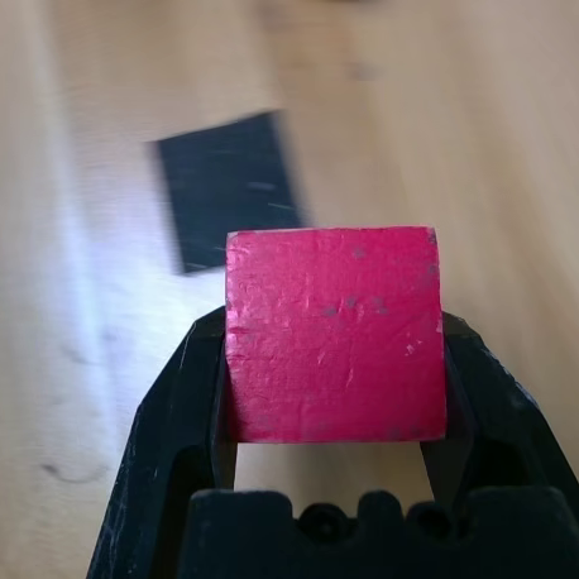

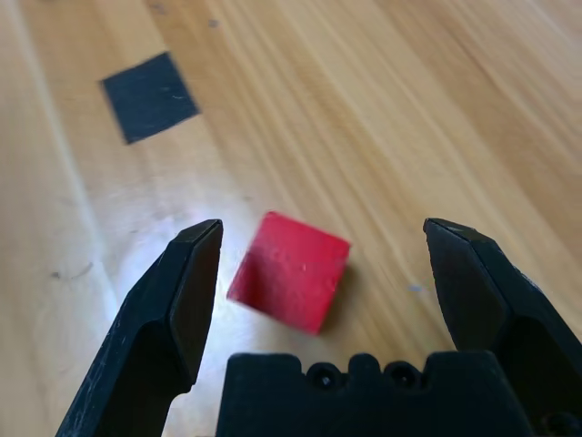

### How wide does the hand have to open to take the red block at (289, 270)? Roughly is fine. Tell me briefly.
Roughly 4 centimeters.

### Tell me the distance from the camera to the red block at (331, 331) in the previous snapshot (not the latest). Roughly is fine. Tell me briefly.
Roughly 9 centimeters from the viewpoint.

